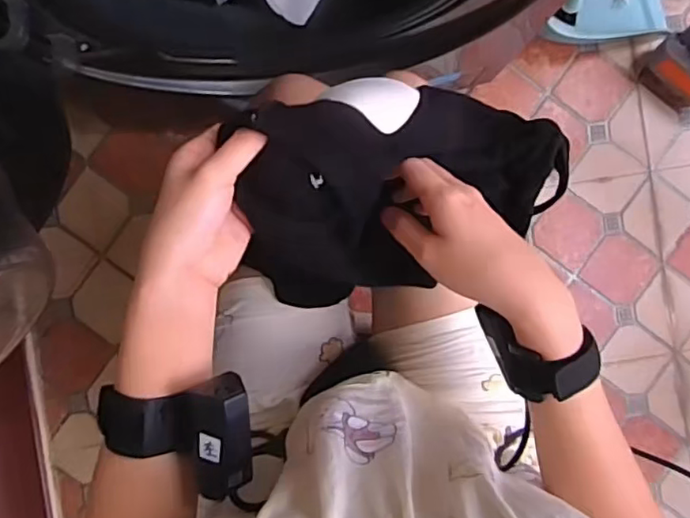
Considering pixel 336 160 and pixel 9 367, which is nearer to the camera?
pixel 336 160

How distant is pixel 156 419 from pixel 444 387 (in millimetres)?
271

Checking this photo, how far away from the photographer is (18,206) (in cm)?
57.1

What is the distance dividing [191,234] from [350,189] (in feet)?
0.347

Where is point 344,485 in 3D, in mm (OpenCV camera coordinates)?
(0, 115, 305)

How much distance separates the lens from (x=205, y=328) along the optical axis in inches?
14.34

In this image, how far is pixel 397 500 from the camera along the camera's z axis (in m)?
0.305

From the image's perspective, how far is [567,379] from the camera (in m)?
0.361

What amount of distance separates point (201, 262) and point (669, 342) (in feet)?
2.924

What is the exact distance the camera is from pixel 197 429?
0.337 m

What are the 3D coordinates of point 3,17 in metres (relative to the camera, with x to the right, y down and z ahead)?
(-0.253, -0.179, 0.449)

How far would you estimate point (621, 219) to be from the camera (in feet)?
3.208

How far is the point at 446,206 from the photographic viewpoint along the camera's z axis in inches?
15.01

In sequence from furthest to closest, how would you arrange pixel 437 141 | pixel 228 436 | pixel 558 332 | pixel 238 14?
pixel 238 14
pixel 437 141
pixel 558 332
pixel 228 436

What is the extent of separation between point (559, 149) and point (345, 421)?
0.269 m

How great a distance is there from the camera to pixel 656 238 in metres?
0.979

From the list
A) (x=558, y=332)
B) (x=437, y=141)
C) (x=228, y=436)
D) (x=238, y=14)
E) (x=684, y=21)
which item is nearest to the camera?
(x=228, y=436)

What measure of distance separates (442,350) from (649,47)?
714mm

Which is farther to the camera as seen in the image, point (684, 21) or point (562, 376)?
point (684, 21)

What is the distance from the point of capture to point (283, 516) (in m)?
0.288

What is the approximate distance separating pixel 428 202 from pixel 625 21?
2.567ft

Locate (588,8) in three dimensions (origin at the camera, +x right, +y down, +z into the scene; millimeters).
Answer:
(390, -401, 964)

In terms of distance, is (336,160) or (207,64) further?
(207,64)
